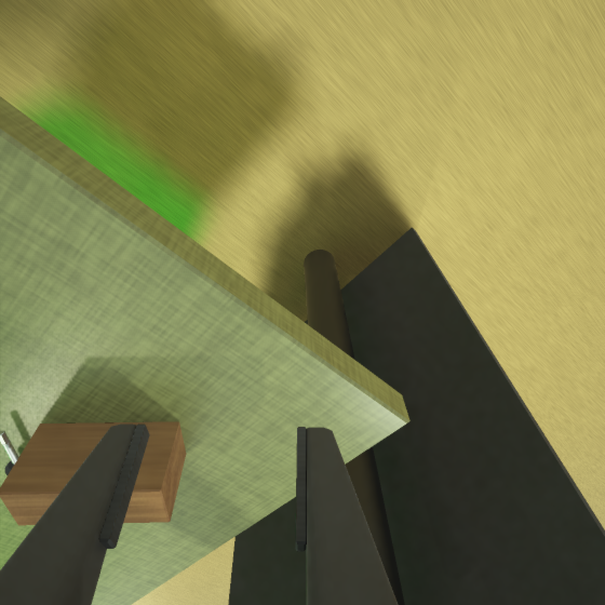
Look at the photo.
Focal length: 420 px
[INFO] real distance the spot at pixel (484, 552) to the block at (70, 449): 510 mm
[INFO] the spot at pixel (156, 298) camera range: 240 mm
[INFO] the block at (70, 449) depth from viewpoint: 274 mm
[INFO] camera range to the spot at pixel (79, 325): 249 mm
